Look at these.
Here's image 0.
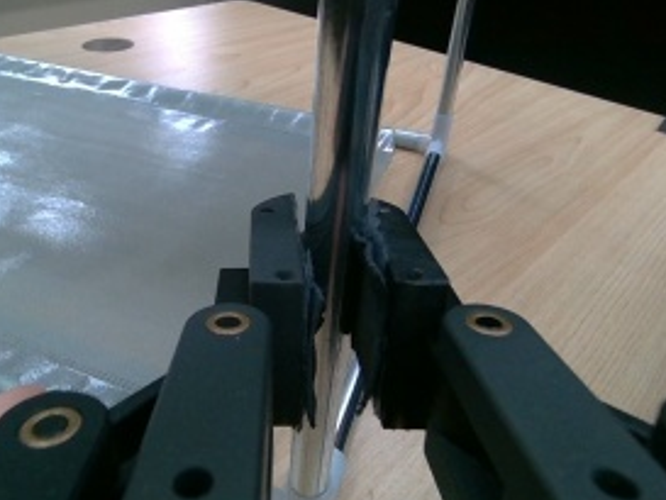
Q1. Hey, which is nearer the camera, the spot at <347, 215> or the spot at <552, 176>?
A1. Pretty sure it's the spot at <347, 215>.

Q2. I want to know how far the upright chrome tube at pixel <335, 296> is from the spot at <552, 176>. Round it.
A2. It comes to 29cm.

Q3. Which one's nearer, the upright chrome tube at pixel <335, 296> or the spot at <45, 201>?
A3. the upright chrome tube at pixel <335, 296>

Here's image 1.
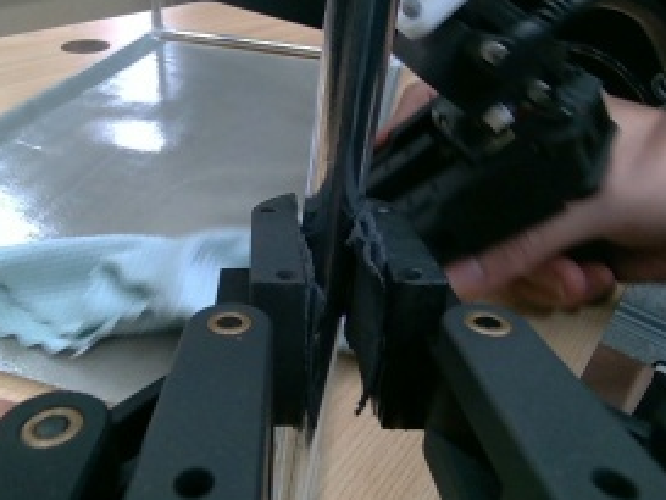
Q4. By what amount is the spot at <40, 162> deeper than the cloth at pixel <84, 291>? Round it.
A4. It's 10cm deeper.

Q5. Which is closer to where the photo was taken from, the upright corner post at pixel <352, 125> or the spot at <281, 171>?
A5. That would be the upright corner post at pixel <352, 125>.

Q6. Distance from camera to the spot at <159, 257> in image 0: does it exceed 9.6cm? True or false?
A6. True.

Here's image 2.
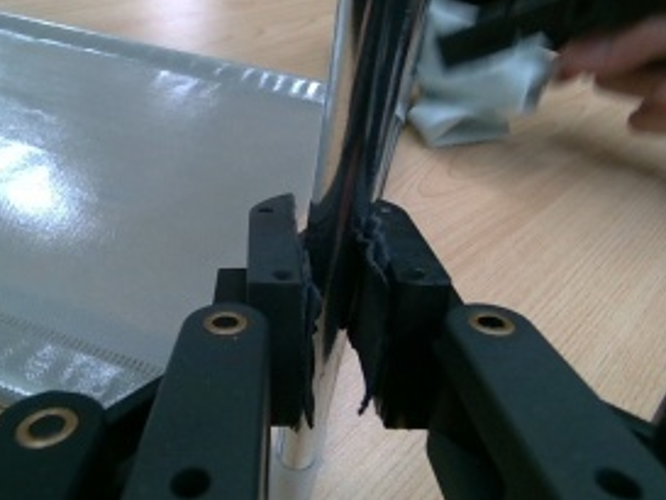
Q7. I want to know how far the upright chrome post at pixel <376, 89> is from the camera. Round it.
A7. The upright chrome post at pixel <376, 89> sits about 8cm away.

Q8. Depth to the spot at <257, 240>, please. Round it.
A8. 9cm, roughly.

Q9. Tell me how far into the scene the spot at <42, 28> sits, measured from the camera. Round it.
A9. Around 36cm.

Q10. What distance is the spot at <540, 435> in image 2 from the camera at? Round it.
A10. Looks like 6cm.

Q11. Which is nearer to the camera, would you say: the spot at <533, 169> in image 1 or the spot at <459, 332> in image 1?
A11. the spot at <459, 332> in image 1

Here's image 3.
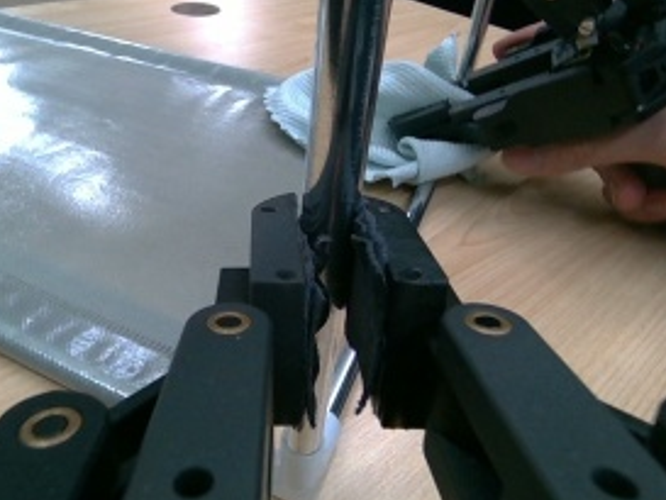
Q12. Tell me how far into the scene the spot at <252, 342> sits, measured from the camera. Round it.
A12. Estimated at 7cm.

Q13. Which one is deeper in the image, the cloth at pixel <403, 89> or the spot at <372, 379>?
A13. That's the cloth at pixel <403, 89>.

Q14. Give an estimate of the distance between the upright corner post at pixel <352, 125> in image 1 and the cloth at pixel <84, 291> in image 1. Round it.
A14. ~18cm

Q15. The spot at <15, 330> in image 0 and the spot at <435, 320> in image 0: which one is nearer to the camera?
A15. The spot at <435, 320> in image 0 is closer to the camera.

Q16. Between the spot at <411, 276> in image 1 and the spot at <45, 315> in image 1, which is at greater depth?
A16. The spot at <45, 315> in image 1 is the farther one.

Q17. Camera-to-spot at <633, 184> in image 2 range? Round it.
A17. 32cm from the camera.

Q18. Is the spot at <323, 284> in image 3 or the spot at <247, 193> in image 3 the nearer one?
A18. The spot at <323, 284> in image 3 is the nearer one.

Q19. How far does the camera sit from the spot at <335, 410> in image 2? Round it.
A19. Estimated at 17cm.

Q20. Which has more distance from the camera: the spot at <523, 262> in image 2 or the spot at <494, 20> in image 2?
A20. The spot at <494, 20> in image 2, by depth.

